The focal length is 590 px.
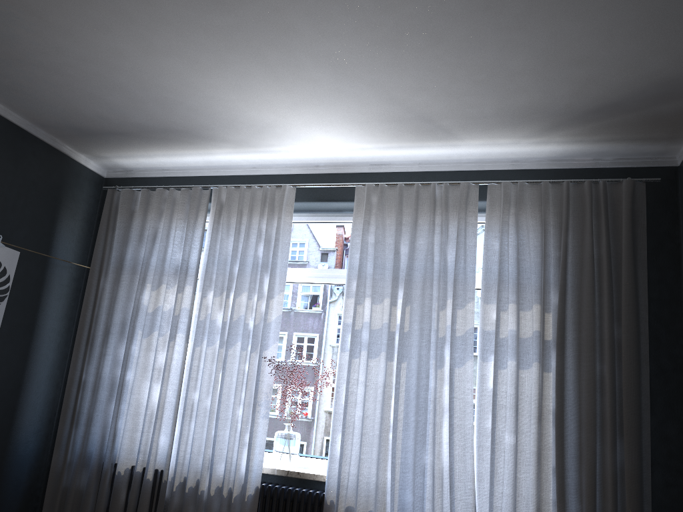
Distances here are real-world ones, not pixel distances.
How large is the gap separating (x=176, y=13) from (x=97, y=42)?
1.91ft

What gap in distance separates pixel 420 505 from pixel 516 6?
2666 millimetres

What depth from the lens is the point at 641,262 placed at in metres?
3.50

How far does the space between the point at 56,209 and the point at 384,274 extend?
2.54m

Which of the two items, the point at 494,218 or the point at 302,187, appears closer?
the point at 494,218

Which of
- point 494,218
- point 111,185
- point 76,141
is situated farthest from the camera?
point 111,185

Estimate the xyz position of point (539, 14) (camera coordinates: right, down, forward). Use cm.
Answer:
(86, -109, 256)

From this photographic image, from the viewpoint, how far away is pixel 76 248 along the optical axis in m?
4.67

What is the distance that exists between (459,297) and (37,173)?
3.12 meters

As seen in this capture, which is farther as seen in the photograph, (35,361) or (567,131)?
(35,361)

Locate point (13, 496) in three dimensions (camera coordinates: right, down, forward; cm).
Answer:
(-230, 162, 414)

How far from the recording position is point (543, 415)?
11.1 ft

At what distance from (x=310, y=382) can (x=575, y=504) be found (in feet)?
5.88

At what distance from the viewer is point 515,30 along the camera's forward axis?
2.68 metres

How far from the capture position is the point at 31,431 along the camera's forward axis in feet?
14.0

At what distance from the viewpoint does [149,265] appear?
14.6 feet

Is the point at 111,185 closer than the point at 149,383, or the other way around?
the point at 149,383

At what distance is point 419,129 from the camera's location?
12.1 ft

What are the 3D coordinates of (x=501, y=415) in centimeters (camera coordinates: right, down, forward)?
(93, 87, 344)

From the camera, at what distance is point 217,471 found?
3.84 m

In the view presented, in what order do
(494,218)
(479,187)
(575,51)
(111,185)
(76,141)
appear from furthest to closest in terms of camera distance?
1. (111,185)
2. (76,141)
3. (479,187)
4. (494,218)
5. (575,51)

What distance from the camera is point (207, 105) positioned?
144 inches

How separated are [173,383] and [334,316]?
1233mm
